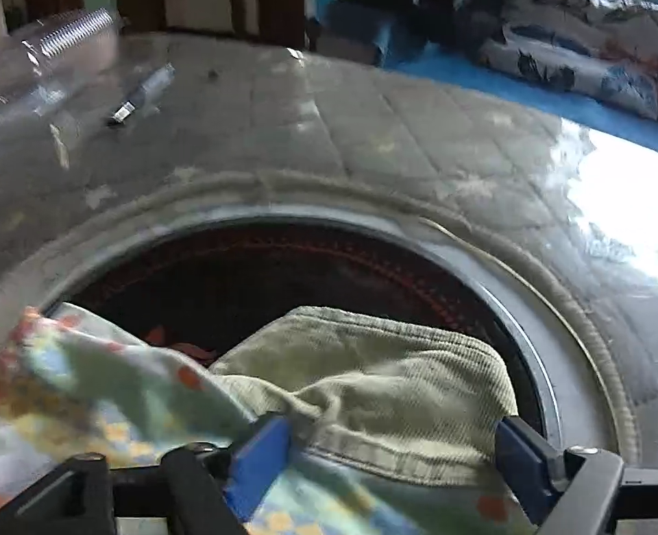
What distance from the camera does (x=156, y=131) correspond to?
14.53 inches

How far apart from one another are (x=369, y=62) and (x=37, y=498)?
1.359 metres

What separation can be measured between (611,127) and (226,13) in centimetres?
218.9

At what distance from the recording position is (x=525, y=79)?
1.381 meters

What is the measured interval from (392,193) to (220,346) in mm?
137

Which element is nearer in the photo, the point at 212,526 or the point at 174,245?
the point at 212,526

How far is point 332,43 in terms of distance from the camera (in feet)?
4.336

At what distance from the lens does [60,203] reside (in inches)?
11.76

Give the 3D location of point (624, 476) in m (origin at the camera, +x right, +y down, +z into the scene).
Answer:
(0.054, 0.038, 0.077)

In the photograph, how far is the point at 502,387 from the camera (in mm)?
170

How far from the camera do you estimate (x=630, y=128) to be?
1162 millimetres

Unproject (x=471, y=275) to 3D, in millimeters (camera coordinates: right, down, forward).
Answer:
(67, 3, 233)

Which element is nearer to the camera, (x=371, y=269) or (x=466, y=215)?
(x=371, y=269)

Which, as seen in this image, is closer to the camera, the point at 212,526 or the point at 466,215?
the point at 212,526

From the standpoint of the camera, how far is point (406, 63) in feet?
4.524

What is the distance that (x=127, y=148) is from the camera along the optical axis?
35.0 cm

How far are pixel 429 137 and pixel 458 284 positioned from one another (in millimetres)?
154

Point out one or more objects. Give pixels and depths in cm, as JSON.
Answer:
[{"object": "olive corduroy garment", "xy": [378, 368], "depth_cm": 18.0}]
